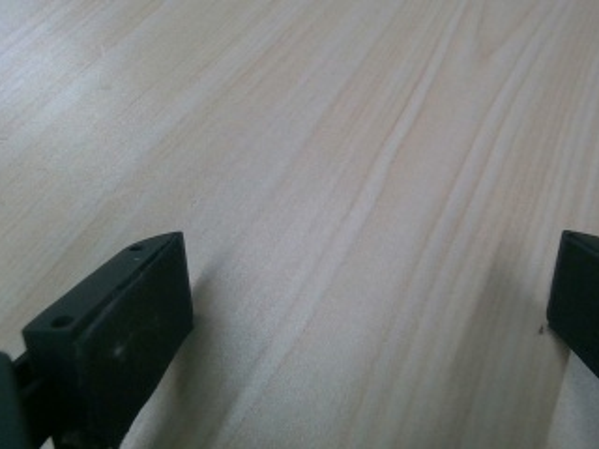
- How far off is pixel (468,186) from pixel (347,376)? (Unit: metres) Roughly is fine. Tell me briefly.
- Straight-line distance, pixel (347,376) to pixel (468,186): 0.06 metres.
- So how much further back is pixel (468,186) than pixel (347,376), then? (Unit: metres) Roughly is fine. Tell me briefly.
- Compared with pixel (347,376), pixel (468,186) is farther from the lens by 0.02 metres.
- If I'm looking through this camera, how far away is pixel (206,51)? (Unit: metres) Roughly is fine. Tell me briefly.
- From the lens, pixel (206,51) is about 0.15 metres away.
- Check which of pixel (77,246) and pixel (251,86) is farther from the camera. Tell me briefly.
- Between pixel (251,86) and pixel (77,246), the one that lies farther from the camera is pixel (251,86).
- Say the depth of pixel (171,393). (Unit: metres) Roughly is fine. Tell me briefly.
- In camera coordinates, pixel (171,393) has a depth of 0.09 metres.
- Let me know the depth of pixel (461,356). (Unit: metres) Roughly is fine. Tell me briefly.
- Pixel (461,356) has a depth from the camera of 0.09 metres.
